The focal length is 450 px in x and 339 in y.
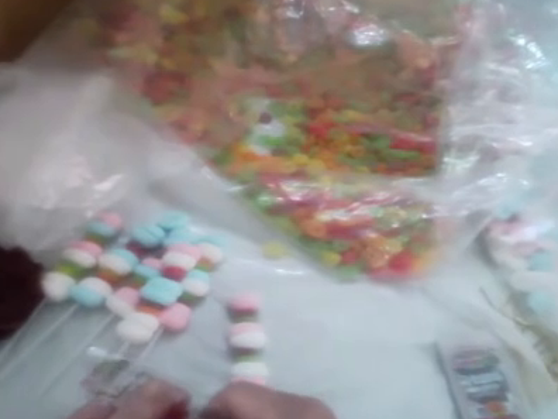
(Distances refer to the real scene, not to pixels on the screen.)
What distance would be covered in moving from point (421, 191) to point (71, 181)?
30.3 cm

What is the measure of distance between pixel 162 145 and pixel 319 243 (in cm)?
18.7

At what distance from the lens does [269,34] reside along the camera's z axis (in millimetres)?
507

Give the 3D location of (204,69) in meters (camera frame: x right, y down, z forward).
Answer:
(-0.084, -0.208, 0.493)

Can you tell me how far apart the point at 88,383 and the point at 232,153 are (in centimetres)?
28.8

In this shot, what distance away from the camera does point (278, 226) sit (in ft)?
1.354

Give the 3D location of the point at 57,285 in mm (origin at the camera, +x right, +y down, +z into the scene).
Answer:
(-167, 76, 331)

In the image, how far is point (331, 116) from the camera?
0.502m

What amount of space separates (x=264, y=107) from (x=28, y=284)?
33.8 centimetres

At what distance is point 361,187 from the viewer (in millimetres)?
455

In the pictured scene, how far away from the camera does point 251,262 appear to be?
1.358ft

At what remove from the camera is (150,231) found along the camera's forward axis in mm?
381

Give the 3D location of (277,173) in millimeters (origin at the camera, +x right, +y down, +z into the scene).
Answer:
(-2, -47, 438)

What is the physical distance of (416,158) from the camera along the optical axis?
0.493 metres

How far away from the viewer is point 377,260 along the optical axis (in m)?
0.412

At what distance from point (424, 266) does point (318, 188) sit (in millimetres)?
136

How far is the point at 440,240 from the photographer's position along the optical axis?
420 mm
